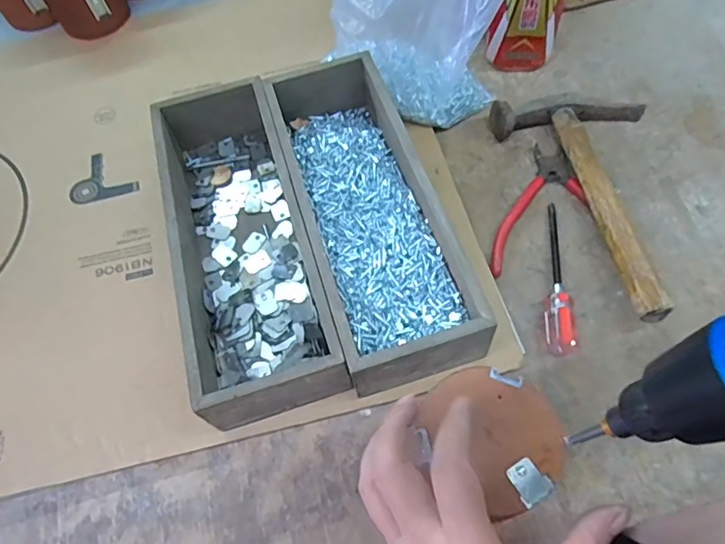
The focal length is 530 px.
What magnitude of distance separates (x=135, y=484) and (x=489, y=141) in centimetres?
41.9

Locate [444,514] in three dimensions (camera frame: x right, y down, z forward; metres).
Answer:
(0.037, 0.109, 0.239)

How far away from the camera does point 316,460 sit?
1.261ft

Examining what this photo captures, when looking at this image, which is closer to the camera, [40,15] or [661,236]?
[661,236]

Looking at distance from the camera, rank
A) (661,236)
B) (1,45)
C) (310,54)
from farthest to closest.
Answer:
(1,45), (310,54), (661,236)

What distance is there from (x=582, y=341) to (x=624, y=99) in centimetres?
25.7

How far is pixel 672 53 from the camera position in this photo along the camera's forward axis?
54.5 cm

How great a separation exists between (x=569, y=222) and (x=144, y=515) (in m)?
0.405

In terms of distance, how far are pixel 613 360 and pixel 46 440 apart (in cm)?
42.6

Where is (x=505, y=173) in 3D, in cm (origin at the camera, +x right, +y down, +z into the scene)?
(13.1, -9.0, 48.9)

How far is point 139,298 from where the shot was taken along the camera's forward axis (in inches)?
17.39

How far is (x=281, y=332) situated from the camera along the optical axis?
1.322 feet

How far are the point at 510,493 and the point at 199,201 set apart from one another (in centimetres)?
34.9

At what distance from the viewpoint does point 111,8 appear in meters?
0.603

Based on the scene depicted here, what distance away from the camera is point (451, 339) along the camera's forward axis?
1.127 ft

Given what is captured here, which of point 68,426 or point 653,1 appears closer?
point 68,426

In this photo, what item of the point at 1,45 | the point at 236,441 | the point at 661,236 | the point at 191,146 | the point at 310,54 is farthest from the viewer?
the point at 1,45

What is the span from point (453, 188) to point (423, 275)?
118 mm

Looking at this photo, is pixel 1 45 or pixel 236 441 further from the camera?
pixel 1 45

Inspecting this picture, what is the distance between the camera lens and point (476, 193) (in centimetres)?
48.0

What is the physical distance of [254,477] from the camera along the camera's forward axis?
381 millimetres

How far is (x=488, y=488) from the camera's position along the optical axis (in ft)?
0.905

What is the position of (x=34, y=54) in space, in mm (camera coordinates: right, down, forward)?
(-373, -248, 606)
